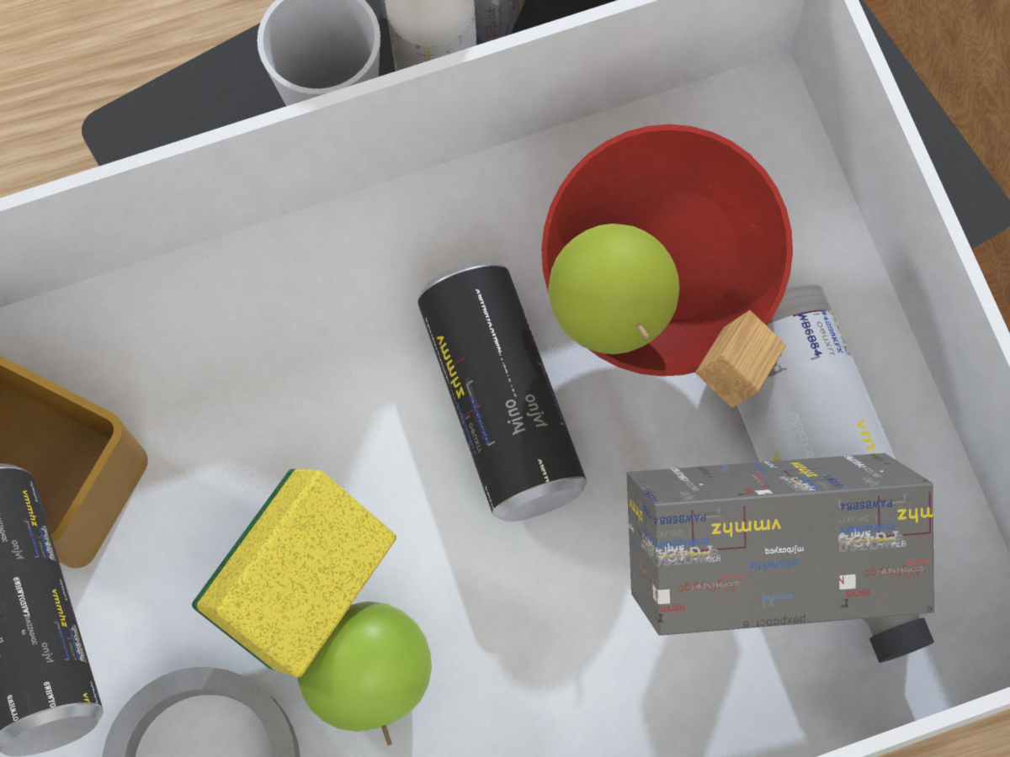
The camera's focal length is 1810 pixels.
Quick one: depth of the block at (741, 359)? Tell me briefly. Approximately 88.9 centimeters.
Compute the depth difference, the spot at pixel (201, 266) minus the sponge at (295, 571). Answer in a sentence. It's 14.1 centimeters farther away.
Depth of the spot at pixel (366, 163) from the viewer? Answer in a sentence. The depth is 100.9 centimeters.
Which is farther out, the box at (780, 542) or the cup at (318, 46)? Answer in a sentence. It's the cup.
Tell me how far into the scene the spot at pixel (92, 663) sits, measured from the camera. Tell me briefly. 96.4 centimeters from the camera.
